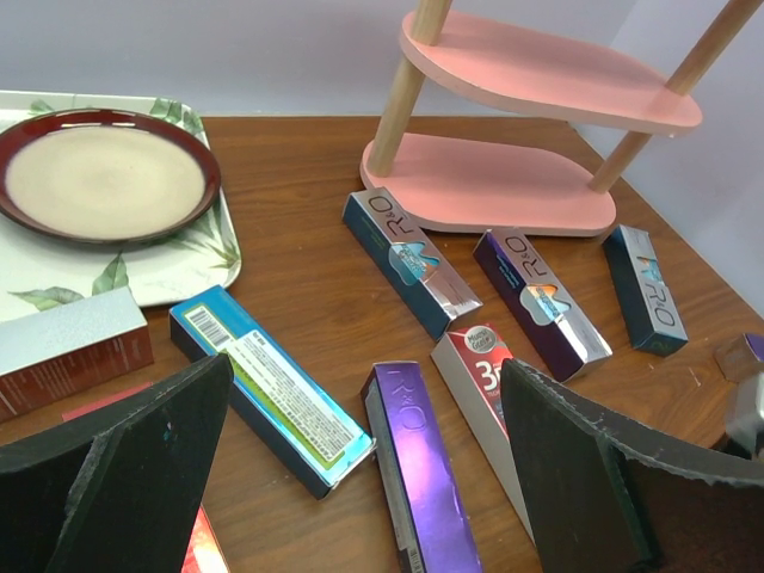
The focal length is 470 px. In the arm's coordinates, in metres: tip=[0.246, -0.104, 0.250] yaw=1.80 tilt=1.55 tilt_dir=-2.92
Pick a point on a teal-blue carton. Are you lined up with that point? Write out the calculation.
Teal-blue carton: at (316, 441)
Going straight down, the gripper lands at: (284, 541)
Offset right in the picture: about 0.012 m
Offset up in the picture: about 0.059 m
Picture right, in the arm's axes = (cos(yaw), sin(yaw)) = (cos(1.80), sin(1.80)) = (-0.227, 0.974)
Picture up, in the arm's axes = (-sin(yaw), cos(yaw)) = (-0.974, -0.227)
Move = offset right * picture right + offset up * picture up = 0.012 * (-0.227, 0.974) + 0.059 * (-0.974, -0.227) = (-0.060, -0.002) m
Goal = tip + move = (0.246, -0.104) + (-0.060, -0.002) = (0.186, -0.106) m
Distance to move = sqrt((-0.060)^2 + (-0.002)^2) = 0.060 m
Lined up (within 0.02 m)? 0.060 >= 0.02, so no
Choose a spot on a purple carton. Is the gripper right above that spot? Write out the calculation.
Purple carton: at (433, 536)
Going straight down, the gripper lands at: (284, 541)
Offset right in the picture: about 0.096 m
Offset up in the picture: about -0.002 m
Picture right, in the arm's axes = (cos(yaw), sin(yaw)) = (cos(1.80), sin(1.80)) = (-0.227, 0.974)
Picture up, in the arm's axes = (-sin(yaw), cos(yaw)) = (-0.974, -0.227)
Move = offset right * picture right + offset up * picture up = 0.096 * (-0.227, 0.974) + (-0.002) * (-0.974, -0.227) = (-0.020, 0.094) m
Goal = tip + move = (0.246, -0.104) + (-0.020, 0.094) = (0.226, -0.010) m
Distance to move = sqrt((-0.020)^2 + 0.094^2) = 0.096 m
Lined up (within 0.02 m)? 0.096 >= 0.02, so no
